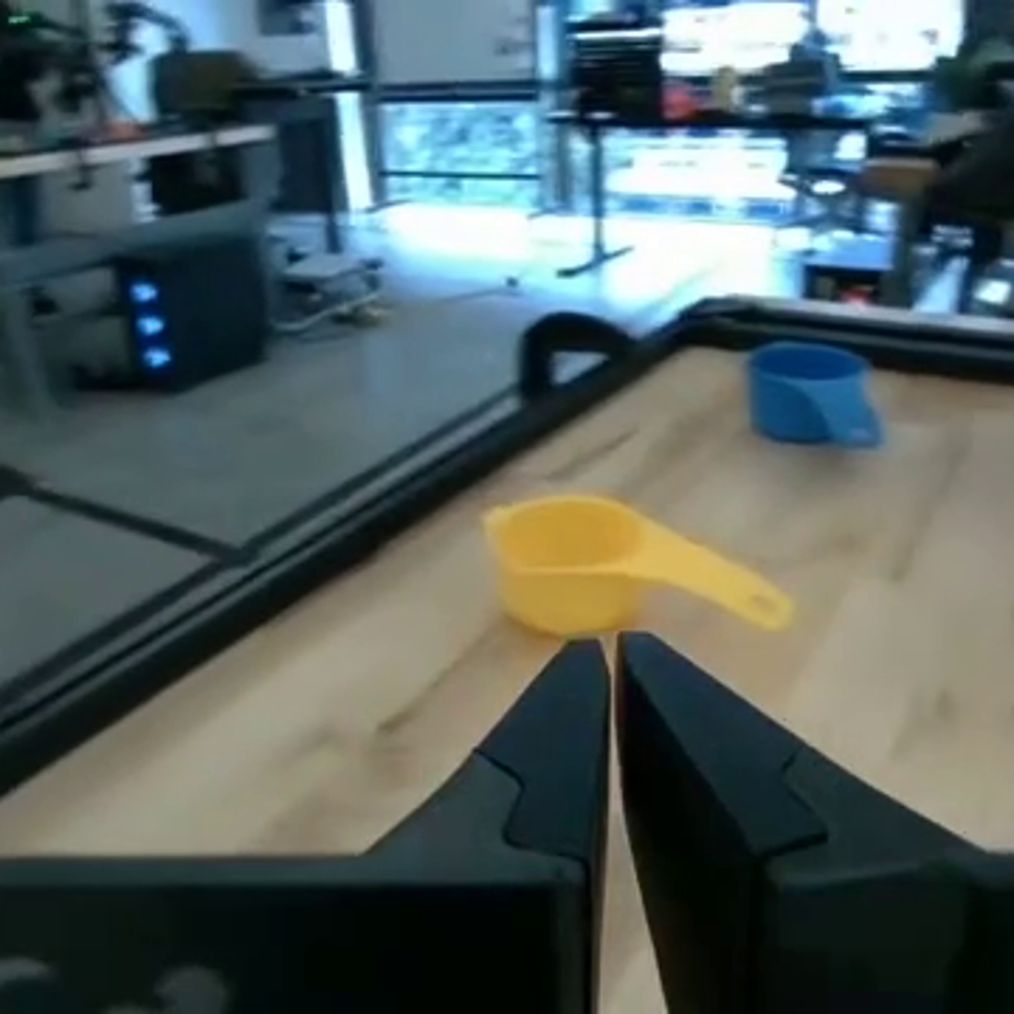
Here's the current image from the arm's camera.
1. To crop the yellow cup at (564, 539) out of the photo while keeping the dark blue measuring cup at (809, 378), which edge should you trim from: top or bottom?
Bottom
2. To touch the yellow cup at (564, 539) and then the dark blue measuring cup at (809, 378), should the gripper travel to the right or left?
Right
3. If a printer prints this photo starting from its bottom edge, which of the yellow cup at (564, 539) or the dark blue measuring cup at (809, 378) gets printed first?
The yellow cup
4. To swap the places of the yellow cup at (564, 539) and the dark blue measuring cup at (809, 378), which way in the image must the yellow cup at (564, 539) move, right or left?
Right
